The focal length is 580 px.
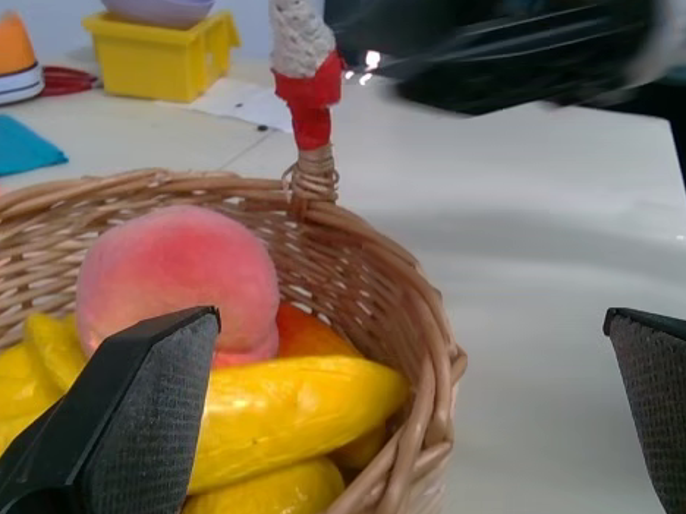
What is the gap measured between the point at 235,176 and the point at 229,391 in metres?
0.110

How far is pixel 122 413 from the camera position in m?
0.067

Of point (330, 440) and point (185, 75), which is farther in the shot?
point (185, 75)

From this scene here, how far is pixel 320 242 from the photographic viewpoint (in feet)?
0.818

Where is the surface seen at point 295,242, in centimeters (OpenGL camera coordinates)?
(-2.1, 0.6, -25.8)

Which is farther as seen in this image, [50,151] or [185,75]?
[185,75]

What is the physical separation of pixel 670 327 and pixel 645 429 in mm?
18

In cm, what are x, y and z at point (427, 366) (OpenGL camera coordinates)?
(2.4, -3.2, -16.7)

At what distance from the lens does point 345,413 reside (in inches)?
7.30

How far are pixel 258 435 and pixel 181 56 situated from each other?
1.810ft

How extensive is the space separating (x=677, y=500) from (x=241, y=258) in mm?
144

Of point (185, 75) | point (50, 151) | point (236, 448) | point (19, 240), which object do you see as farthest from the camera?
point (185, 75)

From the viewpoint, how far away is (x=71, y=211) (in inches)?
9.45

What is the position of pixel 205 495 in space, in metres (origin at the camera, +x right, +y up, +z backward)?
(-0.043, -0.075, -0.179)

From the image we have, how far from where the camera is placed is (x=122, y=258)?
7.35 inches

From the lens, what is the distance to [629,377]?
0.309ft

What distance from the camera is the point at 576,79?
7.60 inches

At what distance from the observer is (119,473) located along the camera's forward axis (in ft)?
0.213

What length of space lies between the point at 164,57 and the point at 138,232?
19.90 inches

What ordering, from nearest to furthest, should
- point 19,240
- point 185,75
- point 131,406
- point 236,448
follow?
point 131,406 < point 236,448 < point 19,240 < point 185,75

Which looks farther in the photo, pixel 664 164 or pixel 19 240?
pixel 664 164

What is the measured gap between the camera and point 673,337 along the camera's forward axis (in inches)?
3.15

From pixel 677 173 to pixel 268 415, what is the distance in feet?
1.841
